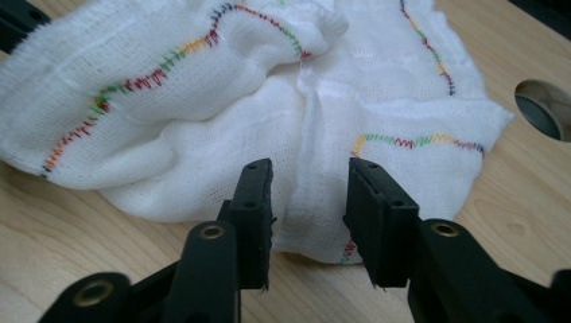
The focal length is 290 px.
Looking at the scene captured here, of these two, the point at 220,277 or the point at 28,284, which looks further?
the point at 28,284

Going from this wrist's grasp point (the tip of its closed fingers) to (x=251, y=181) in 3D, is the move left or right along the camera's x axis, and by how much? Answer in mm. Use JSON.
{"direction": "left", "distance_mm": 18}

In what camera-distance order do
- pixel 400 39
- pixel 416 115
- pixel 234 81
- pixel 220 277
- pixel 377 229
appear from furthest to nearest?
pixel 400 39 > pixel 416 115 > pixel 234 81 > pixel 377 229 > pixel 220 277

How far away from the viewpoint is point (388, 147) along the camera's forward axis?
0.381 feet

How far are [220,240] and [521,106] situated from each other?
0.777 ft

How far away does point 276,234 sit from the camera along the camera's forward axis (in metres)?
0.10

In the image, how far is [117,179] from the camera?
0.10 meters

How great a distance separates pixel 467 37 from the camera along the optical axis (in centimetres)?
21.1

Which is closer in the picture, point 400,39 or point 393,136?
point 393,136

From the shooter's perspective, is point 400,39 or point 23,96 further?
point 400,39

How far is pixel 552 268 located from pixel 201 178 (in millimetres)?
172

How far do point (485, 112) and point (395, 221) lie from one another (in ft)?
0.40

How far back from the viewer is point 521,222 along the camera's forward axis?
15.1 centimetres

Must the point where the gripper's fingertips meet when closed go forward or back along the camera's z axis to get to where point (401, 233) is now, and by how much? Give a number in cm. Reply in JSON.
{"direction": "back", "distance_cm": 4.3}

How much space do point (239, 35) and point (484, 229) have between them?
14.8 cm

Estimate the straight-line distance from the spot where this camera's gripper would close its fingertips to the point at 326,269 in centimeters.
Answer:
4.3

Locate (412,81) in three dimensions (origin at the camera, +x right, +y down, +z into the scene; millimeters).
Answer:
(72, -45, 165)

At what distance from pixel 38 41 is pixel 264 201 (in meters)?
0.08

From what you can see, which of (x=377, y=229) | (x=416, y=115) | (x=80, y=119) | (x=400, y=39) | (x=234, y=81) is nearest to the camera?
(x=377, y=229)

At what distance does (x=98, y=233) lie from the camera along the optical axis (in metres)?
0.12

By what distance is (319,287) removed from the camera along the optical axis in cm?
12.2

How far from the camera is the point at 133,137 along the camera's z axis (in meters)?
0.10

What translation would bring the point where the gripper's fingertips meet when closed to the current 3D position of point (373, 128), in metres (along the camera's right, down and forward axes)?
(0.028, -0.020, 0.009)

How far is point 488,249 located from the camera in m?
0.14

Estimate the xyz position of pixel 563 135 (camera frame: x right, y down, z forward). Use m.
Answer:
(0.194, -0.018, 0.203)

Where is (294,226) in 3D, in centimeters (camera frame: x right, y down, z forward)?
(0.3, 2.1, 9.5)

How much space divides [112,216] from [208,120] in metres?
0.06
